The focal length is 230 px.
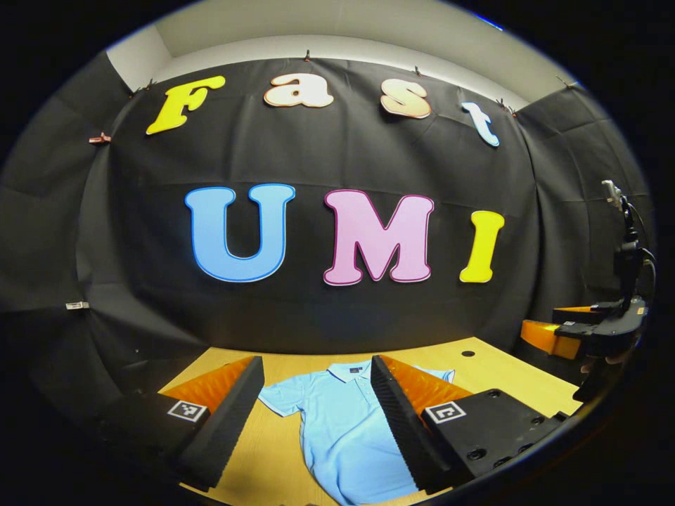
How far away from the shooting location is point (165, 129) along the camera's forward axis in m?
0.53

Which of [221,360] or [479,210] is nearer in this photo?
[221,360]

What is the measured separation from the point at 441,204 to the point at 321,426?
2.609ft

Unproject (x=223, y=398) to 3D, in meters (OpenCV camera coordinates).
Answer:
(-0.054, 0.081, 0.078)

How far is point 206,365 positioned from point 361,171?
862 millimetres

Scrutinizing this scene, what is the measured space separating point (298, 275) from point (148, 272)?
0.52m

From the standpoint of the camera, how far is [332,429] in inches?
13.53

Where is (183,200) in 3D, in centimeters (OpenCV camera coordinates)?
(-47.0, -18.9, 55.7)

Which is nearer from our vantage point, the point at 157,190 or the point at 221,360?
the point at 157,190

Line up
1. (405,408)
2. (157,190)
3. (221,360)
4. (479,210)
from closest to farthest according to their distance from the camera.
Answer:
(405,408) < (157,190) < (221,360) < (479,210)

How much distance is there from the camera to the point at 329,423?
36.3 centimetres

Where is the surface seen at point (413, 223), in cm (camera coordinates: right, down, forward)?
(23.9, -10.6, 67.0)

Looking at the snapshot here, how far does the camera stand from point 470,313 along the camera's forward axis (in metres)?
0.76

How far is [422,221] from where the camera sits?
2.213 ft

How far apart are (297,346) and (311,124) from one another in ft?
2.80

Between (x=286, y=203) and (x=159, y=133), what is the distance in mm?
627

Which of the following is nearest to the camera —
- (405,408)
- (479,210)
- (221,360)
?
(405,408)

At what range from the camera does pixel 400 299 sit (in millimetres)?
705

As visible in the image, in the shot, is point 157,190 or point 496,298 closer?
point 157,190

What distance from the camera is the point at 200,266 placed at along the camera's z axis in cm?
58.3

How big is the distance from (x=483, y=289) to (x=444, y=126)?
2.440ft

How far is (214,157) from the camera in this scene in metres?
0.57

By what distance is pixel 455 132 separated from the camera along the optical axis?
27.35 inches
